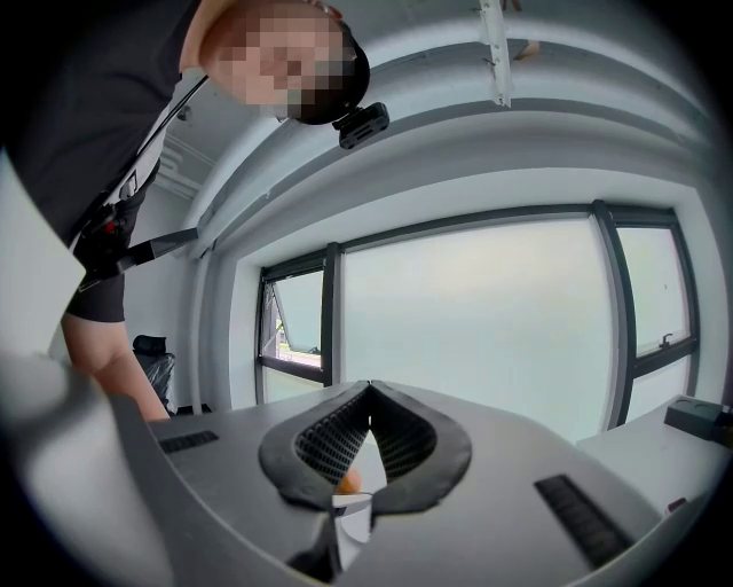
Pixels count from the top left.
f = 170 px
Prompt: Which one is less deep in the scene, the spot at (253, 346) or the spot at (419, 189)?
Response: the spot at (419, 189)

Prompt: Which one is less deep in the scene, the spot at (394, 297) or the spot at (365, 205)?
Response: the spot at (365, 205)

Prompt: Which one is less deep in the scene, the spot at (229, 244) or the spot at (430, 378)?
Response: the spot at (430, 378)

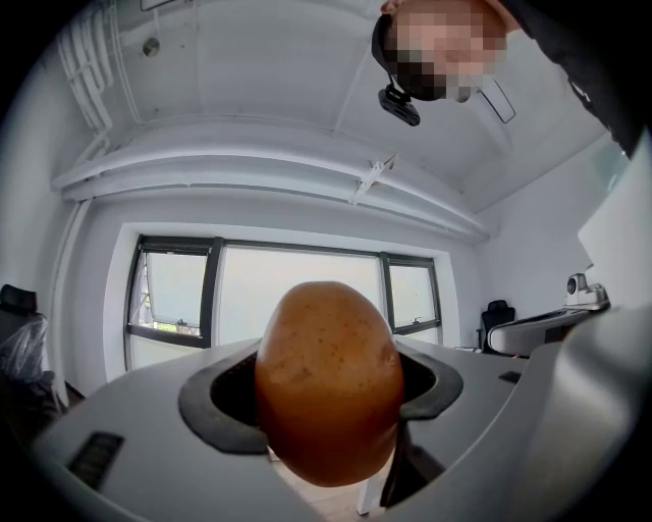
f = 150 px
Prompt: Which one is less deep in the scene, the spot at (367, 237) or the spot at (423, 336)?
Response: the spot at (367, 237)

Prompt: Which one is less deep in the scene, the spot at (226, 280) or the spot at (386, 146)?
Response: the spot at (226, 280)

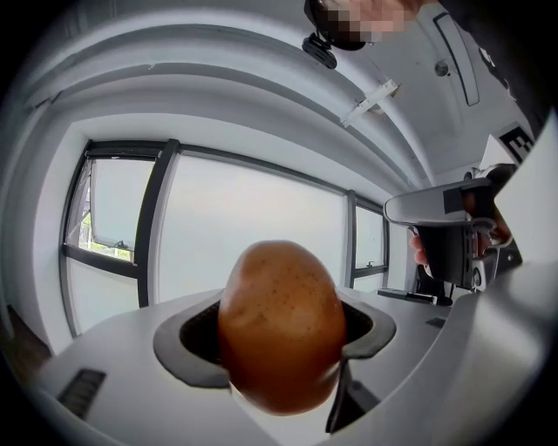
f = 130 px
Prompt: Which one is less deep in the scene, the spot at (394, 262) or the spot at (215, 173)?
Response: the spot at (215, 173)

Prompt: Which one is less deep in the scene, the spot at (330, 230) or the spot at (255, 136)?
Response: the spot at (255, 136)

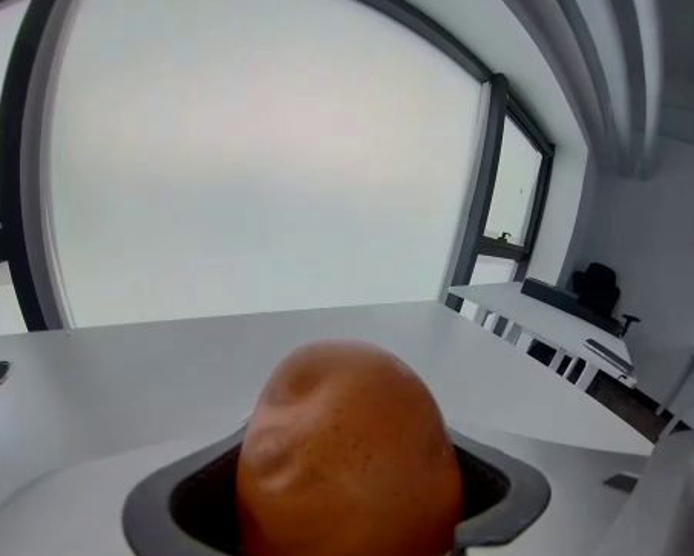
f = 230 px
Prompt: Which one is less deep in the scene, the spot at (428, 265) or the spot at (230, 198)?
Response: the spot at (230, 198)

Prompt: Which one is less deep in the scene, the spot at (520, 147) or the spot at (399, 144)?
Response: the spot at (399, 144)

